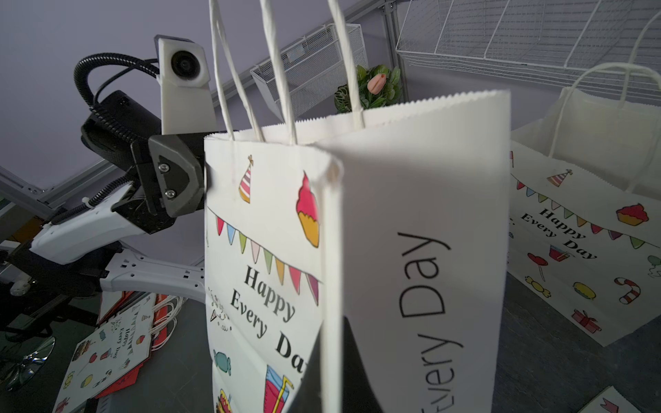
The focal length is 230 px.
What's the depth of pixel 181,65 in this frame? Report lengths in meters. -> 0.186
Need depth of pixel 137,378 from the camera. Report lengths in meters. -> 0.599
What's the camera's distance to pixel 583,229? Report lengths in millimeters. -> 274
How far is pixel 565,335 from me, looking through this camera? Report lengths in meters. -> 0.370
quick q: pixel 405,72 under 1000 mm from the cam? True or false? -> True.
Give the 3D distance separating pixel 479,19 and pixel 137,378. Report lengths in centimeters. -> 115.1
